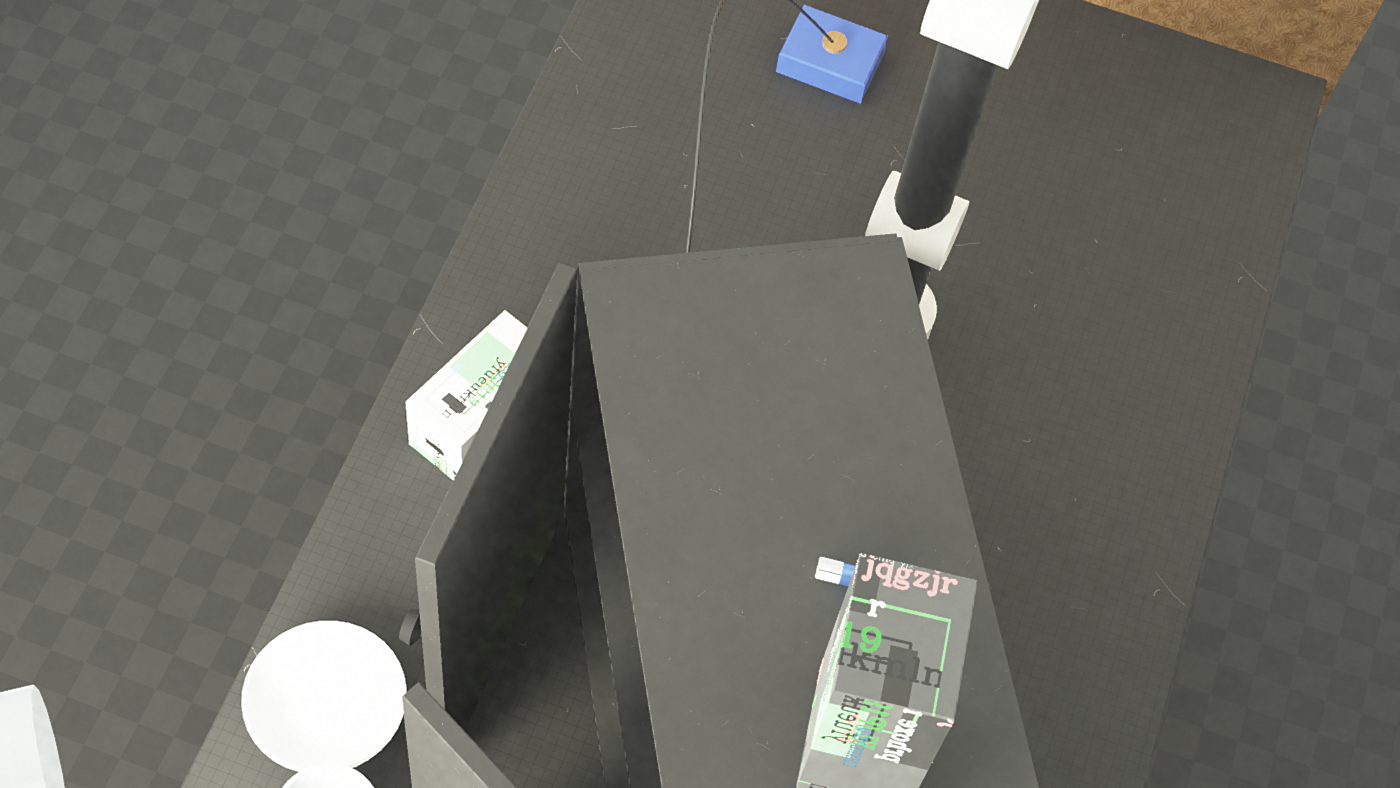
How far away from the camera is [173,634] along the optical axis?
104.21 inches

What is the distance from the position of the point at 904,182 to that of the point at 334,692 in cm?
62.4

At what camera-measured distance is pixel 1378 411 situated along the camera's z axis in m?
2.952

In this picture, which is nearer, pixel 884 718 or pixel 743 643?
pixel 884 718

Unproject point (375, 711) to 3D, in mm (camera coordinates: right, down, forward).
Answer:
(-263, 257, 1707)

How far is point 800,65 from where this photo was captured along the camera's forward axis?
6.699 ft

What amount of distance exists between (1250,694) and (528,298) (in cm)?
127.9

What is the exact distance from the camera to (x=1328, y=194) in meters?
3.130

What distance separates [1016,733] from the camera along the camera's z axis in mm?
1329

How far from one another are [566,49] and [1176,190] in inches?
23.94

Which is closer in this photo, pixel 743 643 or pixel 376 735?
pixel 743 643

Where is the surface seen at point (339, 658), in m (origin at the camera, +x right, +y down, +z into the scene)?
(-0.295, 0.216, 1.721)

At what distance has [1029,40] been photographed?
211.2cm

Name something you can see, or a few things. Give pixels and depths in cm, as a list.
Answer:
- bowl [323,696]: 171.3 cm

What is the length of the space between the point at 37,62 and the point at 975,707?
7.124 feet

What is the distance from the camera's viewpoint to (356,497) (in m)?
1.806

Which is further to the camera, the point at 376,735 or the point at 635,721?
the point at 376,735

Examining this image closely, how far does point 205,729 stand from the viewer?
259.0 centimetres
